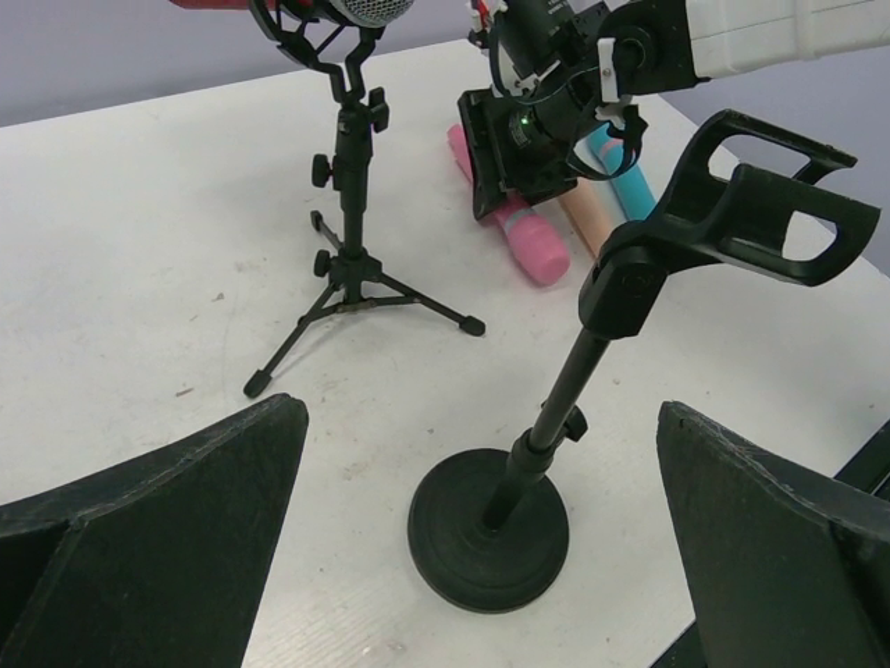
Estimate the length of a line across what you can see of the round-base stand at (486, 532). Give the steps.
True size ≈ 11.4 cm
Edges: (418, 488), (556, 578)
Size in the image = √((556 − 418)² + (578 − 488)²) = 165 px
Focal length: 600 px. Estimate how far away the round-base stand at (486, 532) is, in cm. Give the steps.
Depth = focal length × true size ÷ size in the image = 600 × 11.4 ÷ 165 = 41.5 cm
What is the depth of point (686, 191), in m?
0.179
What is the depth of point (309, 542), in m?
0.404
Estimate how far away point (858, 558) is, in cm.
6.5
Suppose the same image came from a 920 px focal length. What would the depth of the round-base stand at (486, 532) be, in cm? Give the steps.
Depth = focal length × true size ÷ size in the image = 920 × 11.4 ÷ 165 = 63.6 cm
